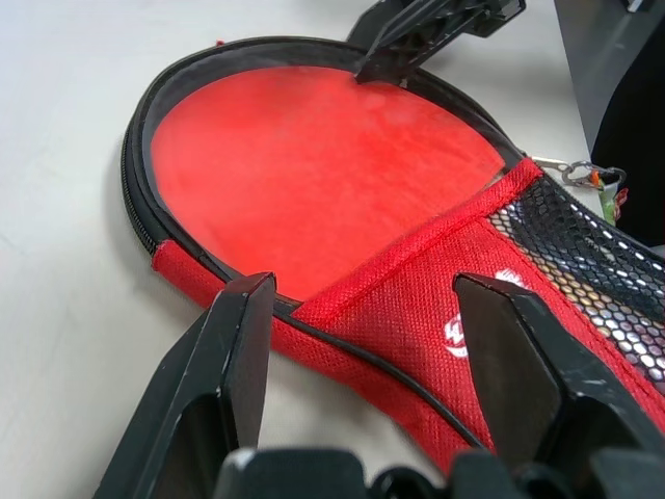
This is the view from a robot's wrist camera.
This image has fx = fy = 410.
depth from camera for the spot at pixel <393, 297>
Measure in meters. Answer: 0.130
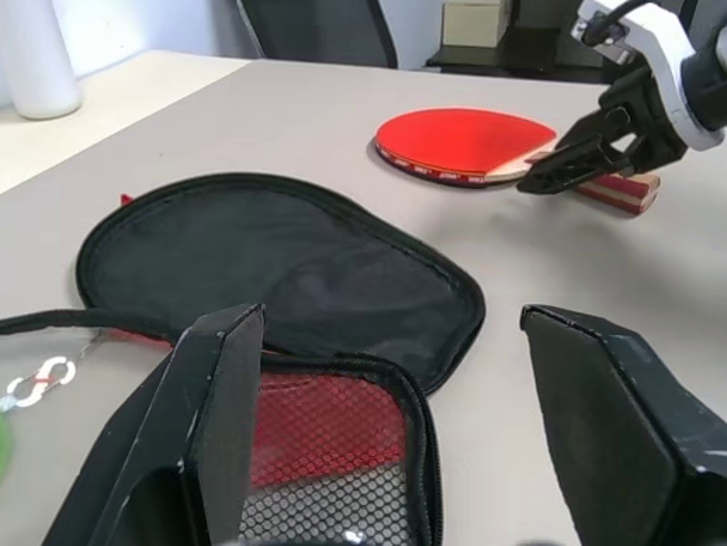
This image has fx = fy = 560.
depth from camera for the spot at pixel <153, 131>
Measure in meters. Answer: 0.597
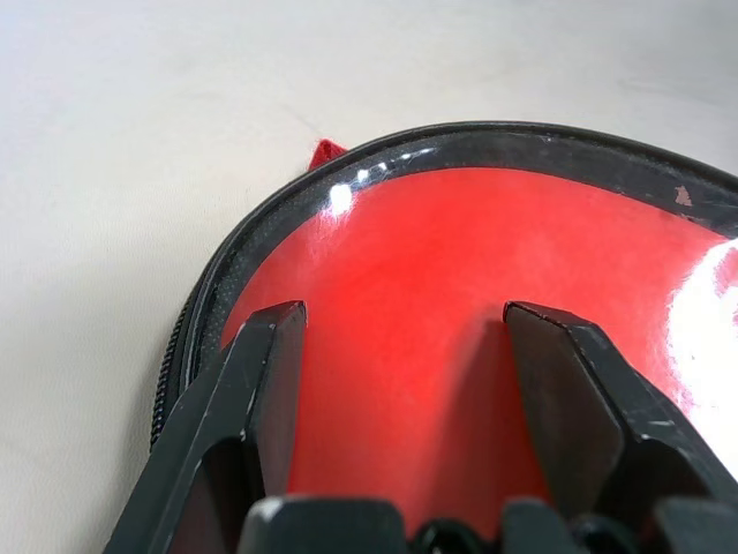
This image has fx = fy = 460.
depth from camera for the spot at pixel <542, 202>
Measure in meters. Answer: 0.138
